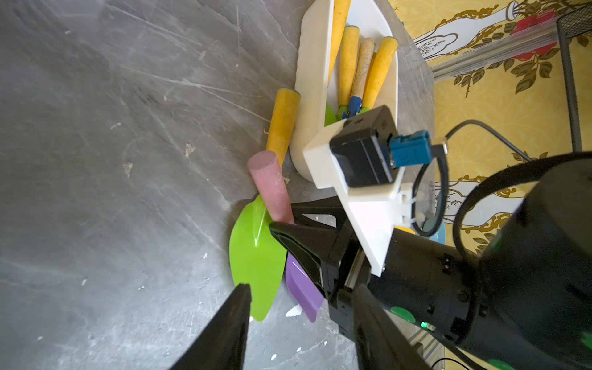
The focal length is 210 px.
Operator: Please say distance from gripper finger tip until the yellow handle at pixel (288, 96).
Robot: 17.7 cm
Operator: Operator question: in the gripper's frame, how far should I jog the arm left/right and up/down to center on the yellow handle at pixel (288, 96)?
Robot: Left: 0.8 cm, then up: 6.3 cm
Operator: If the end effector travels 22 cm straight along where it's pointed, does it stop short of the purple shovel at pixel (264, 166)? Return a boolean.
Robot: False
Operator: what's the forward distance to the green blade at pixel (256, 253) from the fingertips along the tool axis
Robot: 9.4 cm
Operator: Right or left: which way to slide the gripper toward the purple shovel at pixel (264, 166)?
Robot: Left
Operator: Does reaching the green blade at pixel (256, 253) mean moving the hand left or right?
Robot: Left
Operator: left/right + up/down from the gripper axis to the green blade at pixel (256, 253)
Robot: Left: 4.1 cm, then down: 7.1 cm
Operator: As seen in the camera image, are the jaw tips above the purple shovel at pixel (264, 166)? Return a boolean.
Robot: False
